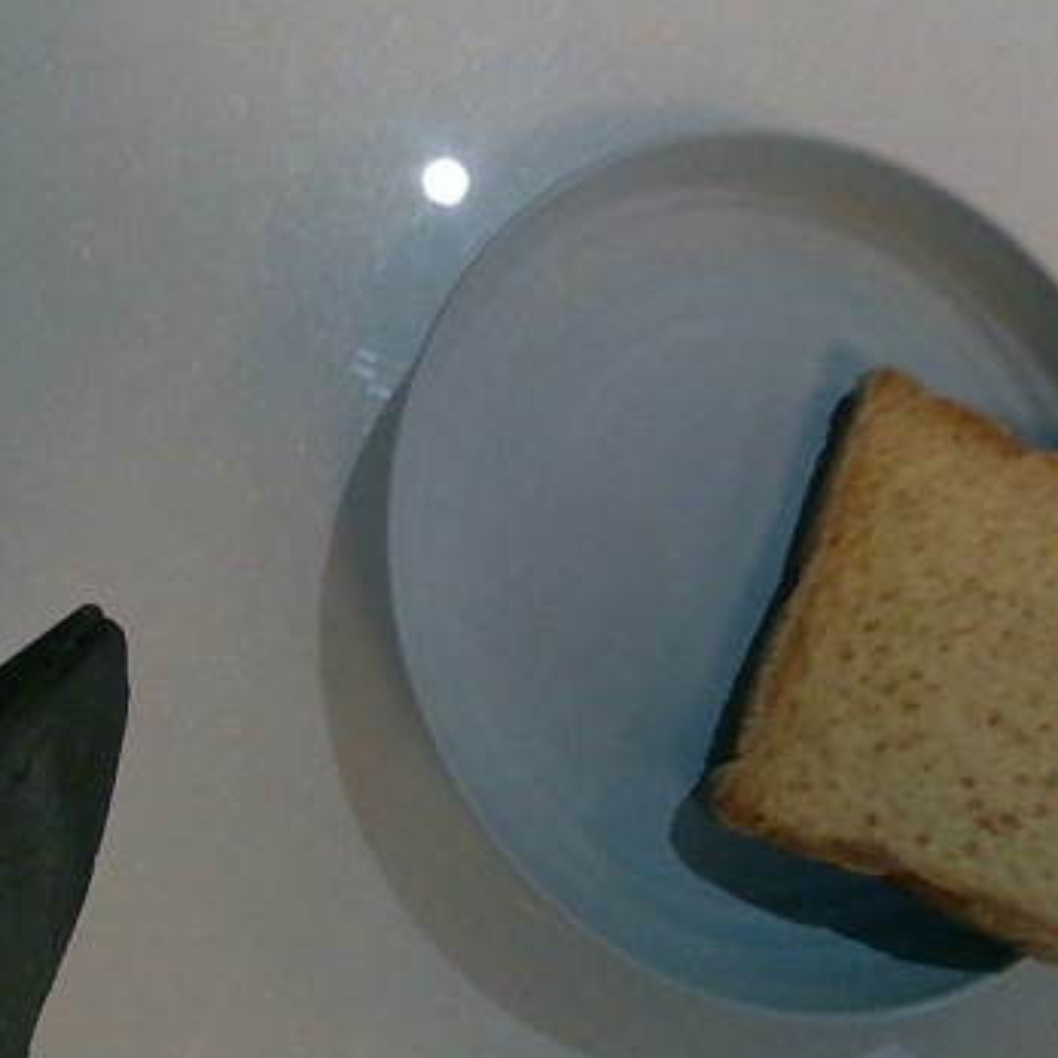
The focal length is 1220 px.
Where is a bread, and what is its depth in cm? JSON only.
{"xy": [919, 736], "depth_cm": 26.0}
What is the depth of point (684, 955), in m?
0.25
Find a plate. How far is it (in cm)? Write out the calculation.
Pixel: (635, 370)
Opposite edges: (631, 957), (855, 149)
Apparent span = √((855 − 631)² + (957 − 149)²) = 838 px
Real span ≈ 19.6 cm
Depth = focal length × real span / apparent span = 1220 × 19.6 / 838 = 28.5 cm
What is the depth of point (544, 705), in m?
0.27
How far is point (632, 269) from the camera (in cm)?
30.0
